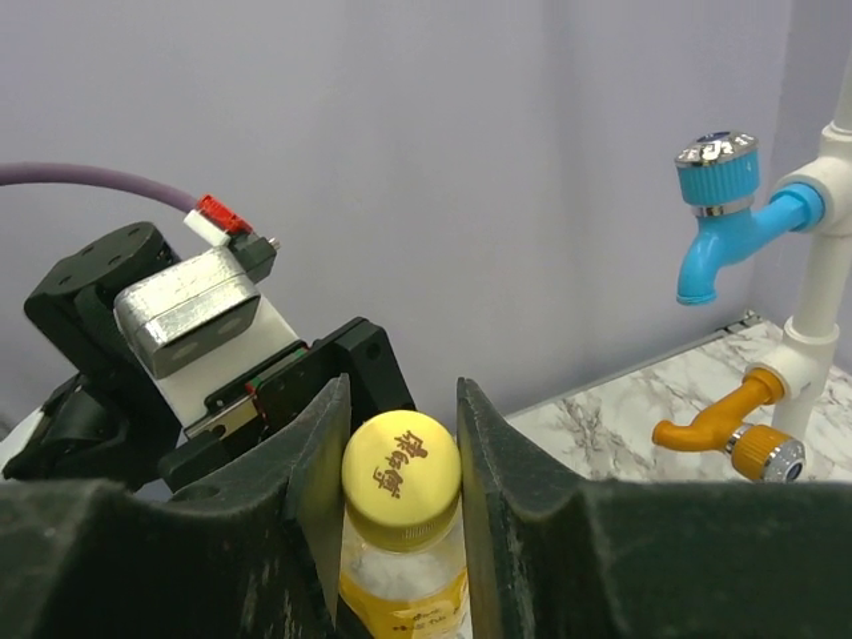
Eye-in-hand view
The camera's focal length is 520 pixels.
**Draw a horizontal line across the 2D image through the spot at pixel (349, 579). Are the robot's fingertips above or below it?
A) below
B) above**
B

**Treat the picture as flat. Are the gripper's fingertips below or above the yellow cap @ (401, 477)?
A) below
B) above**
B

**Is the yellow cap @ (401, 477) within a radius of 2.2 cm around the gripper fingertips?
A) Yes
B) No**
B

